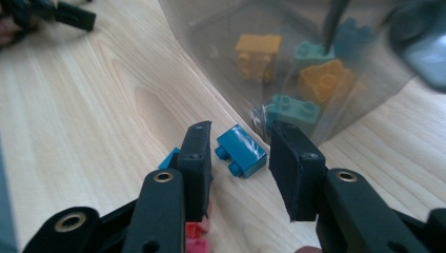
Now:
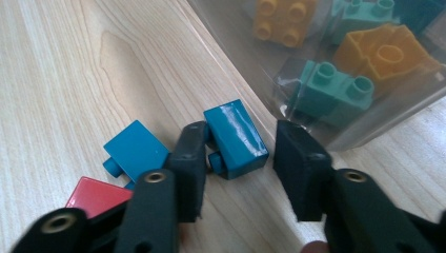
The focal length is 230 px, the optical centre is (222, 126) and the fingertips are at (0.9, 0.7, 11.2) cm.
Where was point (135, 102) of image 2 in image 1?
[167, 136]
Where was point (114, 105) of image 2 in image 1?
[153, 140]
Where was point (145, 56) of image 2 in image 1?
[168, 101]
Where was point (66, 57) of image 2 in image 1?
[113, 111]
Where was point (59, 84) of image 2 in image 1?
[113, 131]
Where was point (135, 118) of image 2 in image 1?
[171, 147]
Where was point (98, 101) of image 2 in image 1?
[142, 139]
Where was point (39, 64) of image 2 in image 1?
[96, 119]
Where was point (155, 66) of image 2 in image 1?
[176, 108]
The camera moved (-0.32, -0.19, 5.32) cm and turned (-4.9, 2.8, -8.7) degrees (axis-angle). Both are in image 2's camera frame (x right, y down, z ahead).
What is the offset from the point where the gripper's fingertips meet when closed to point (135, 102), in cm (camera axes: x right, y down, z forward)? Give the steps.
Match in image 1: (167, 136)
Lens distortion: small
Without the rotation = (167, 136) rotated by (4.9, -2.8, 8.7) degrees = (156, 107)
Parallax in x = 156 − 135 = 21 px
Pixels from centre = 156 − 222 = -66 px
Depth = (focal length × move right − pixels from centre × move ahead) / parallax = (230 × (-0.32) − (-66) × 5.32) / 21 = (-73.6 − (-351.12)) / 21 = 277.52 / 21 = 13.2 cm
Right of the camera = (x − centre x) × depth / focal length = (135 − 222) × 13.2 / 230 = -5.0 cm
Down from the camera = (y − centre y) × depth / focal length = (102 − 126) × 13.2 / 230 = -1.4 cm
From the fingertips = (right, down, depth) − fingertips = (-5.0, -1.4, 13.2) − (0.9, 0.7, 11.2) = (-5.9, -2.1, 2.0) cm
Between the fingers? no
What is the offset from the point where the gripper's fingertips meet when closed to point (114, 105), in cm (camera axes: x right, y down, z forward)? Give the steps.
Match in image 1: (153, 140)
Lens distortion: small
Without the rotation = (153, 140) rotated by (4.9, -2.8, 8.7) degrees = (141, 109)
Parallax in x = 141 − 114 = 27 px
Pixels from centre = 141 − 222 = -81 px
Depth = (focal length × move right − pixels from centre × move ahead) / parallax = (230 × (-0.32) − (-81) × 5.32) / 27 = (-73.6 − (-430.92)) / 27 = 357.32 / 27 = 13.2 cm
Right of the camera = (x − centre x) × depth / focal length = (114 − 222) × 13.2 / 230 = -6.2 cm
Down from the camera = (y − centre y) × depth / focal length = (105 − 126) × 13.2 / 230 = -1.2 cm
From the fingertips = (right, down, depth) − fingertips = (-6.2, -1.2, 13.2) − (0.9, 0.7, 11.2) = (-7.1, -1.9, 2.0) cm
Between the fingers? no
